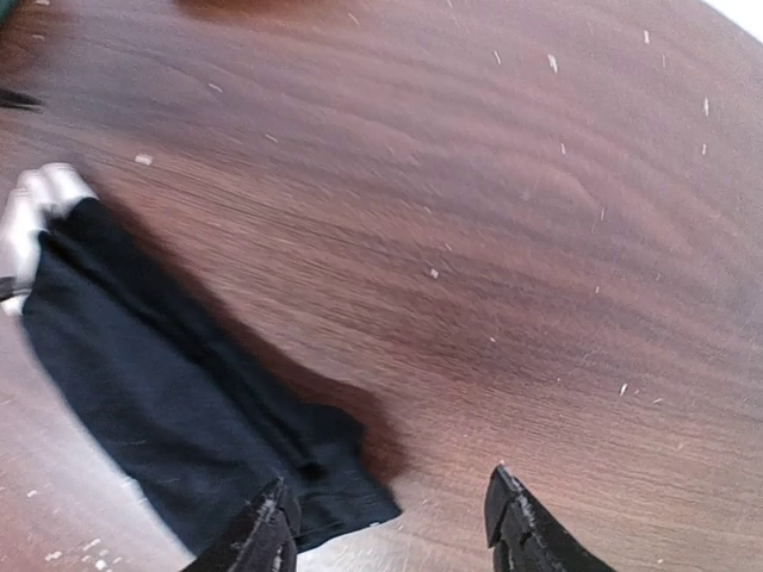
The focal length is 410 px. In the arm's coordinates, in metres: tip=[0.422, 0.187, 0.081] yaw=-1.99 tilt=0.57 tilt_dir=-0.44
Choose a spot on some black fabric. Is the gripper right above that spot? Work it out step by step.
Black fabric: pixel (178, 410)
Going straight down, the gripper lands at: (391, 439)
Error right in the picture ≈ -0.089 m
Error up in the picture ≈ 0.012 m
Picture right, in the arm's axes = (cos(yaw), sin(yaw)) = (cos(-1.99), sin(-1.99)) = (-0.407, -0.913)
Picture up, in the arm's axes = (-sin(yaw), cos(yaw)) = (0.913, -0.407)
Move = error right * picture right + error up * picture up = -0.089 * (-0.407, -0.913) + 0.012 * (0.913, -0.407) = (0.047, 0.076) m
New position = tip + move = (0.422, 0.187) + (0.047, 0.076) = (0.469, 0.263) m
Distance to move = sqrt(0.047^2 + 0.076^2) = 0.089 m
Lined up (within 0.02 m)? 0.089 >= 0.02, so no
